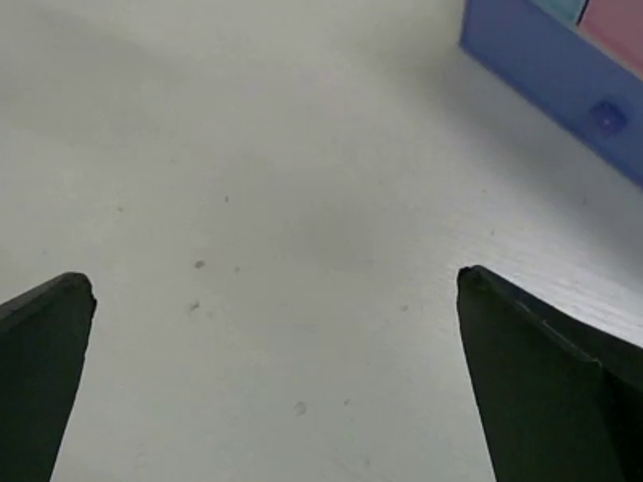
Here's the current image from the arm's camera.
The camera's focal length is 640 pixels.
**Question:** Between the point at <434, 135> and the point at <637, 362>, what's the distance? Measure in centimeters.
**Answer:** 33.3 centimeters

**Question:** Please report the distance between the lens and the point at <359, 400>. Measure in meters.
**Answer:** 0.362 meters

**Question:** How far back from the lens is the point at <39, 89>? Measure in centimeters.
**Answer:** 44.9 centimeters

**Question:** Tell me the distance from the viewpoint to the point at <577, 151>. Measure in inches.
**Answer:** 15.8 inches

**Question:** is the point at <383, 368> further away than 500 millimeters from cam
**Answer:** No

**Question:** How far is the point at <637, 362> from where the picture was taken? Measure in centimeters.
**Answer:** 9.1 centimeters

